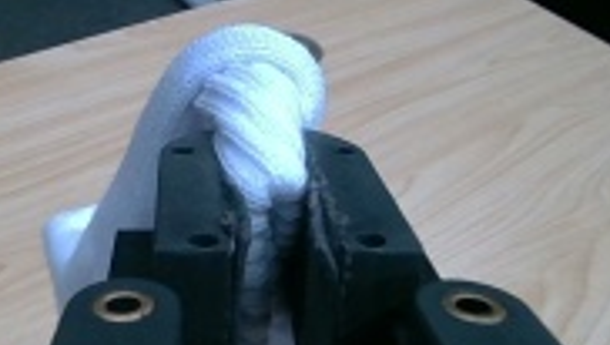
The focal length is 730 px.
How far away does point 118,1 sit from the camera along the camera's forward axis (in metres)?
1.734

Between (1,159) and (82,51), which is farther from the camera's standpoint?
(82,51)

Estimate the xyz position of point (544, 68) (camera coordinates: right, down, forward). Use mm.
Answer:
(185, -83, 610)

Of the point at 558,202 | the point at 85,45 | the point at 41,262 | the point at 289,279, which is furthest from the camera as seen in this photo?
the point at 85,45

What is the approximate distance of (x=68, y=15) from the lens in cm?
165.6

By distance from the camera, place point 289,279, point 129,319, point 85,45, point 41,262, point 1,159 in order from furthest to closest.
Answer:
point 85,45, point 1,159, point 41,262, point 289,279, point 129,319

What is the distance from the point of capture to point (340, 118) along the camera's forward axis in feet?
1.689

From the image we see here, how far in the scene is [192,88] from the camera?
11.9 centimetres

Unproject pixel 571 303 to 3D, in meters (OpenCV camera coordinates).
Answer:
(0.143, 0.071, 0.430)

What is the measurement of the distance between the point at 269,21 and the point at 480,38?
0.577ft

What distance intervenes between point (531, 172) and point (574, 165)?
1.40 inches

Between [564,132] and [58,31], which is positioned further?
[58,31]

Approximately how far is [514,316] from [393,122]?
0.453m

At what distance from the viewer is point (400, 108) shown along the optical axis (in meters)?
0.536

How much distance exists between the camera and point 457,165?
501mm

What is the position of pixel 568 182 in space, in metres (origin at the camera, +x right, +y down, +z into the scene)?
(0.168, 0.006, 0.507)

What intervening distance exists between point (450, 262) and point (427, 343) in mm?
371

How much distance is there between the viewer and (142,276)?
83mm

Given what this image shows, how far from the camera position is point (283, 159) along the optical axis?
0.099 meters

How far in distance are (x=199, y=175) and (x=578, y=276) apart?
1.288 feet

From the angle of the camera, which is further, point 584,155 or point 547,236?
point 584,155

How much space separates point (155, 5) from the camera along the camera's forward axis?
1.753 metres
